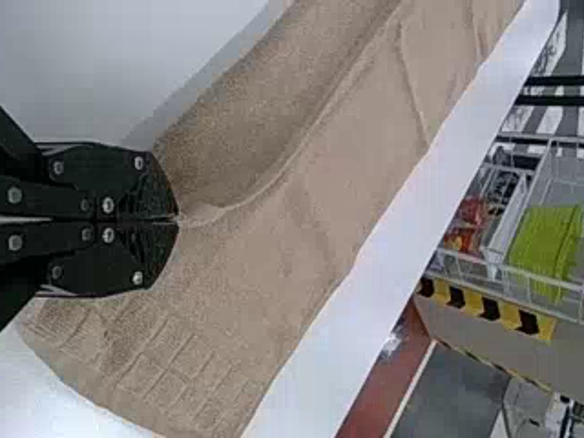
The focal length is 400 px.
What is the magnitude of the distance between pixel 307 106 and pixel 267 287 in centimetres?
15.9

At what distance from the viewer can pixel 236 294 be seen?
32.1 cm

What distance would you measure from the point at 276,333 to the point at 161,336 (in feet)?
0.39

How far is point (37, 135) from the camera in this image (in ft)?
0.67

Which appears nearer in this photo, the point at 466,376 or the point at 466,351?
the point at 466,351

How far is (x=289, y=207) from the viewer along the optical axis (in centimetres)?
34.5

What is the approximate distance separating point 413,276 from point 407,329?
217.6 centimetres

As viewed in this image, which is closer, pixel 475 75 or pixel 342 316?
pixel 342 316

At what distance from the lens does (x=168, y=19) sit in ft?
0.78

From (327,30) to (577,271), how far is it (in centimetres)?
168.7

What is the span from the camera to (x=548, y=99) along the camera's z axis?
2168 millimetres

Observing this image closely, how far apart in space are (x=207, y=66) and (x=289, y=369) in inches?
11.35

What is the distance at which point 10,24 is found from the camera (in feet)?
0.61

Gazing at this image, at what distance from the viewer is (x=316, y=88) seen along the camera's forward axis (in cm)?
33.9

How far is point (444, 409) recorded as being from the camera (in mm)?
3484

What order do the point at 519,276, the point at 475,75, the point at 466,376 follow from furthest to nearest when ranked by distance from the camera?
the point at 466,376 > the point at 519,276 > the point at 475,75

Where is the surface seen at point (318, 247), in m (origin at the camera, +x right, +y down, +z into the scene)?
(0.026, 0.027, 0.385)

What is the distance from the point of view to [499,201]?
223.4cm

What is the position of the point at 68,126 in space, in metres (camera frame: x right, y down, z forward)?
(-0.117, -0.048, 0.212)

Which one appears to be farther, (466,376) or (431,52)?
(466,376)

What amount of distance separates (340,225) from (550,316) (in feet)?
6.45

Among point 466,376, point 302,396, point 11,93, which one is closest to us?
point 11,93

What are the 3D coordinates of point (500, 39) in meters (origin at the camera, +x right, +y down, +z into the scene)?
(0.334, -0.288, 0.613)
